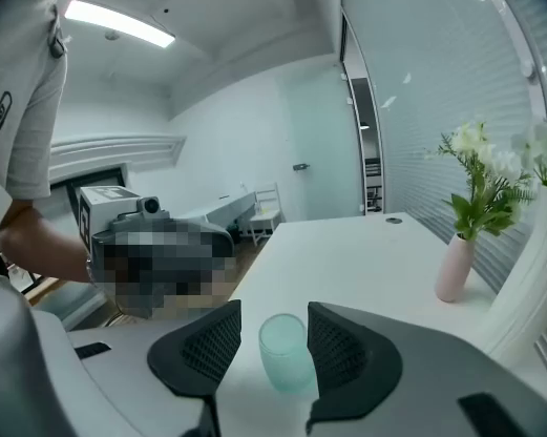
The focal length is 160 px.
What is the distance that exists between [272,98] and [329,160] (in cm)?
112.5

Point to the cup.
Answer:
(287, 351)

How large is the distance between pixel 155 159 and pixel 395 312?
335.3 centimetres

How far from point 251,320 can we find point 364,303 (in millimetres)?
222

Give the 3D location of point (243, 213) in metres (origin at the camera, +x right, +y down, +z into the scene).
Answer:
(-0.399, -0.063, 2.048)

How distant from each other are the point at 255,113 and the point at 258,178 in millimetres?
914

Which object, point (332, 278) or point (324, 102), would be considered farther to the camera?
point (324, 102)

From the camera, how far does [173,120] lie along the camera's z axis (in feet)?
7.861

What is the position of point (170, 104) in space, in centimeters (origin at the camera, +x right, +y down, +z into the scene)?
(-193.7, -217.7, 231.8)

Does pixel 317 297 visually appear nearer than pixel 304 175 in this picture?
Yes

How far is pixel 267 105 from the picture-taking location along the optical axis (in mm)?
1888

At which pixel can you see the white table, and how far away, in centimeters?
[367, 253], 39.8 centimeters

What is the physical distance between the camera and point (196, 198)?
9.083 feet

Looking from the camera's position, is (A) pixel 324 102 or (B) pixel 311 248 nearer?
(B) pixel 311 248

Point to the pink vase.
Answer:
(451,267)

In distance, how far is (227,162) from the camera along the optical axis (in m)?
2.354

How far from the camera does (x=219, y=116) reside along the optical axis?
2.130 m

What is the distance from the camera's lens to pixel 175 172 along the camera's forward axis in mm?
2720

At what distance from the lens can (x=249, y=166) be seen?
2.272 meters

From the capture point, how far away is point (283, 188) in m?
2.228
